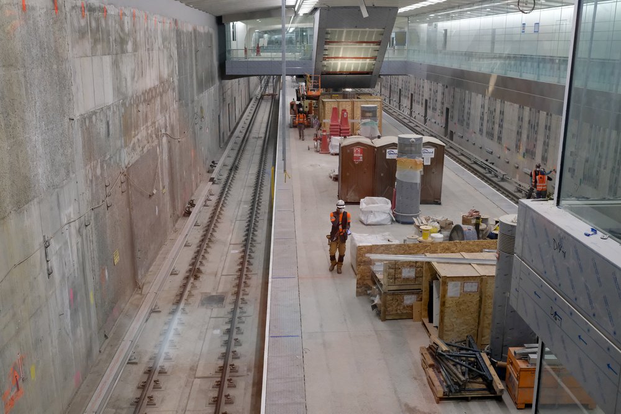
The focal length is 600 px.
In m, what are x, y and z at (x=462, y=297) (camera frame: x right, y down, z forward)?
(2.14, 1.27, 8.49)

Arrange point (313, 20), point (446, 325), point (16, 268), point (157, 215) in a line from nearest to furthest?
point (16, 268) < point (446, 325) < point (157, 215) < point (313, 20)

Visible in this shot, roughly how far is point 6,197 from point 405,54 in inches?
1340

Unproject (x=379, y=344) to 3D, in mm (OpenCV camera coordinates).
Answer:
(999, 2002, 8789)

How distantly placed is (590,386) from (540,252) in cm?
127

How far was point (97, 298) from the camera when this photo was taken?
10477mm

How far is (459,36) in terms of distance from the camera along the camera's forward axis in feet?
104

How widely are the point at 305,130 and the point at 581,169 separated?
2700 cm

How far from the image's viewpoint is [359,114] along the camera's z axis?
28.8 meters

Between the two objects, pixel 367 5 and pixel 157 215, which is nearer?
pixel 157 215

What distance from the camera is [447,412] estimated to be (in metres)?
7.15

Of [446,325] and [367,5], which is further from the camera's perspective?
[367,5]

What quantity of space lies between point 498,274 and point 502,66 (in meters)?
17.9

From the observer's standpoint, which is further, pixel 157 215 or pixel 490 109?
pixel 490 109

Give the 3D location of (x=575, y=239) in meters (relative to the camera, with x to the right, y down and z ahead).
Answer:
(2.08, 0.25, 4.75)

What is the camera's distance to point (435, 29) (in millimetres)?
36531

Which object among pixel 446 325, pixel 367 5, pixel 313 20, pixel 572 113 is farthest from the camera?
pixel 313 20

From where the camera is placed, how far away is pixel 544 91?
1939 centimetres

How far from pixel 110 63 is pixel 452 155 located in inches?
856

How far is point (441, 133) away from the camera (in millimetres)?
36219

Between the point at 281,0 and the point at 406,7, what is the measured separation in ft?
33.8

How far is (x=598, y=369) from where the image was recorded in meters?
4.42

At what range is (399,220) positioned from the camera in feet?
47.6
